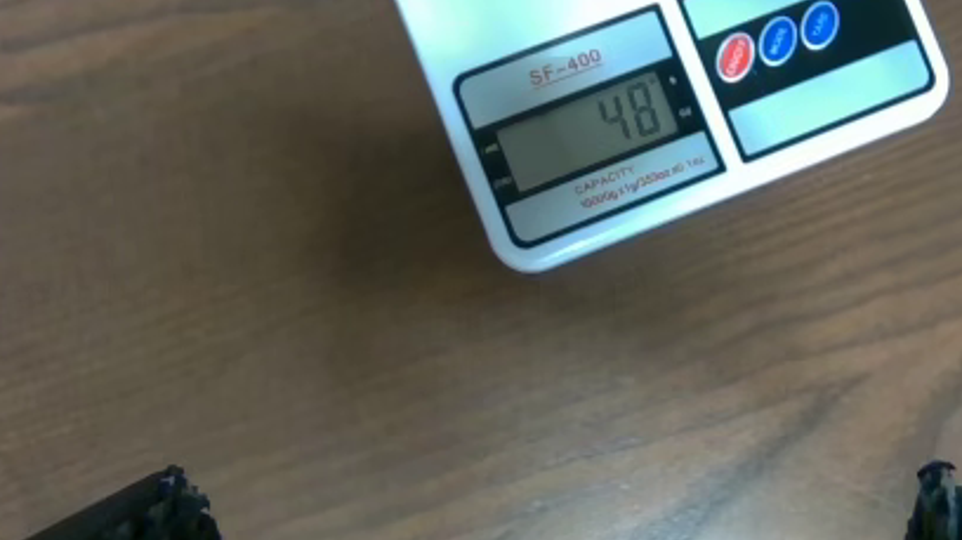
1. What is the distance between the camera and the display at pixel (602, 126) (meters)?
0.227
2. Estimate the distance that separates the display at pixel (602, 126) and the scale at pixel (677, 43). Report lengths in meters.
0.035
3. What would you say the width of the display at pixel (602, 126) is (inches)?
0.8
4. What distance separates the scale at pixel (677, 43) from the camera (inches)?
9.1
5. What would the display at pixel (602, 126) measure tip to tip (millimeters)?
51
